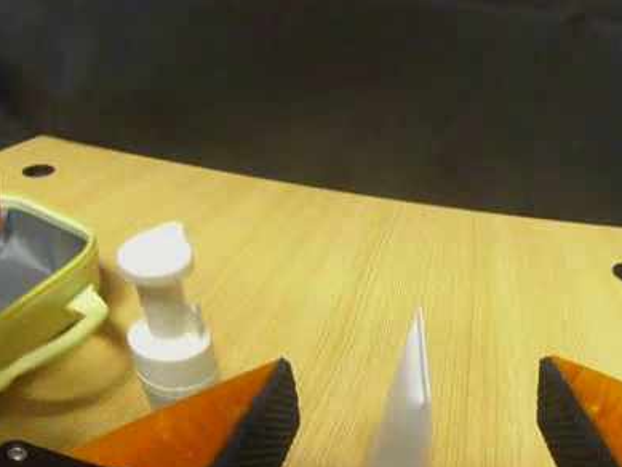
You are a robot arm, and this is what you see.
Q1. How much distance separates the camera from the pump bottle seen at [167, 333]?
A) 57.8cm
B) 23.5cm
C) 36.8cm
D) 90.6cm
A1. B

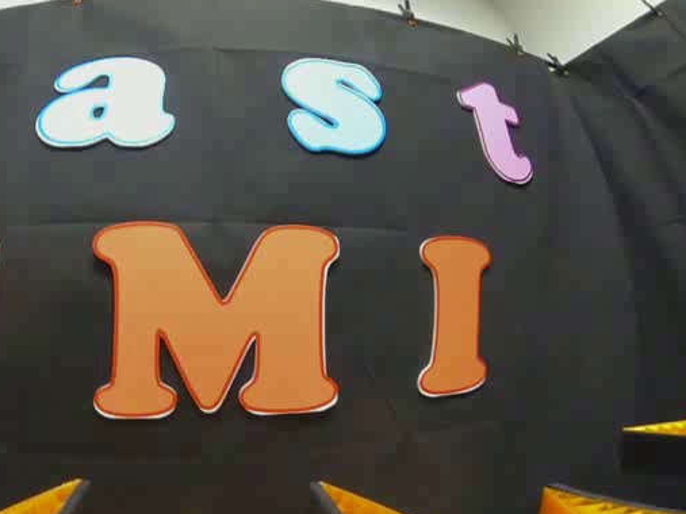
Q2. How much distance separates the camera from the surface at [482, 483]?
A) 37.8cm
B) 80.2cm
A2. B

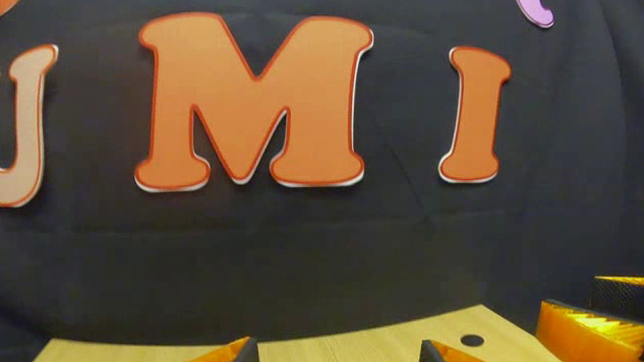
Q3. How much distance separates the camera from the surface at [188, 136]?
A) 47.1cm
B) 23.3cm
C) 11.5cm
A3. A

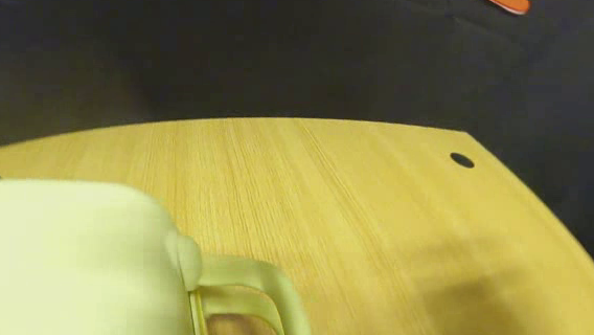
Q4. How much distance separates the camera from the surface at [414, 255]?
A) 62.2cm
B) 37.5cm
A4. B

